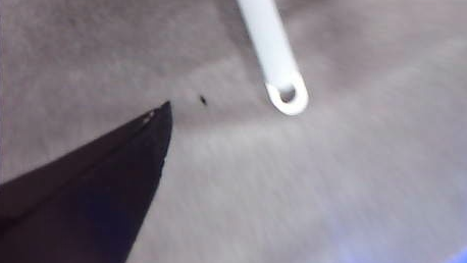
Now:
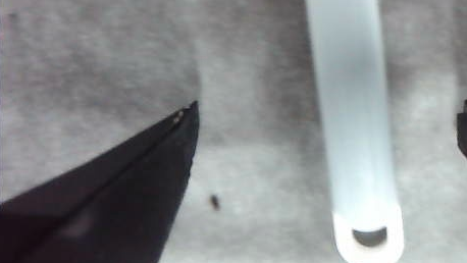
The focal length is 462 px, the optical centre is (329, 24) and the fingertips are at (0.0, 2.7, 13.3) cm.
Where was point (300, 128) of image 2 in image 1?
[240, 48]
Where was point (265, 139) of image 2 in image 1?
[222, 58]
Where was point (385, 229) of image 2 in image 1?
[296, 89]
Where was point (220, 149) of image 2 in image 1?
[200, 69]
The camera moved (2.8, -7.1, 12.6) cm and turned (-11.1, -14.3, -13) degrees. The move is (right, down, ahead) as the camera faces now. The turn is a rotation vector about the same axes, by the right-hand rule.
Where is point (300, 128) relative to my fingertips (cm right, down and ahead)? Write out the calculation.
In image 1: (240, 48)
Lens distortion: small
With the camera's turn undone = (240, 48) rotated by (11.1, 14.3, 13) degrees = (363, -49)
Shift in y = -49 - 128 = -177 px
Pixels from centre = -49 - 24 = -73 px
Depth = (focal length * move down - pixels from centre * move ahead) / shift = (462 * (-7.1) - (-73) * 12.6) / (-177) = (-3280.2 - (-919.8)) / (-177) = -2360.4 / (-177) = 13.3 cm
Right of the camera = (x - centre x) * depth / focal length = (300 - 329) * 13.3 / 462 = -0.8 cm
Down from the camera = (y - centre y) * depth / focal length = (128 - 24) * 13.3 / 462 = 3.0 cm
Offset = (right, down, depth) - fingertips = (-0.8, 3.0, 13.3) - (0.0, 2.7, 13.3) = (-0.8, 0.3, 0.0) cm
Would the fingertips close on that exact spot? yes
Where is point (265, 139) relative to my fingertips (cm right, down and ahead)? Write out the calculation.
In image 1: (222, 58)
Lens distortion: small
With the camera's turn undone = (222, 58) rotated by (11.1, 14.3, 13) degrees = (343, -43)
Shift in y = -43 - 139 = -182 px
Pixels from centre = -43 - 24 = -67 px
Depth = (focal length * move down - pixels from centre * move ahead) / shift = (462 * (-7.1) - (-67) * 12.6) / (-182) = (-3280.2 - (-844.2)) / (-182) = -2436 / (-182) = 13.4 cm
Right of the camera = (x - centre x) * depth / focal length = (265 - 329) * 13.4 / 462 = -1.9 cm
Down from the camera = (y - centre y) * depth / focal length = (139 - 24) * 13.4 / 462 = 3.3 cm
Offset = (right, down, depth) - fingertips = (-1.9, 3.3, 13.4) - (0.0, 2.7, 13.3) = (-1.9, 0.6, 0.1) cm
Would the fingertips close on that exact spot? yes
